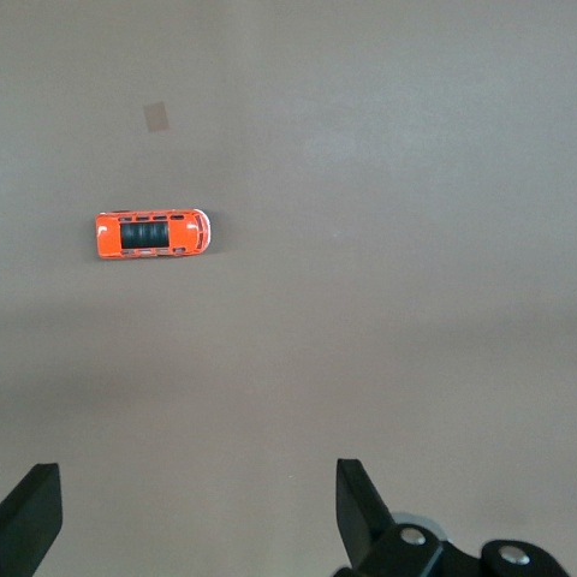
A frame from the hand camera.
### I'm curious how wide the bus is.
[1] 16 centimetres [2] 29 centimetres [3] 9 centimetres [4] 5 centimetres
4

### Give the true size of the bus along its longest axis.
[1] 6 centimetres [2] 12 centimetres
2

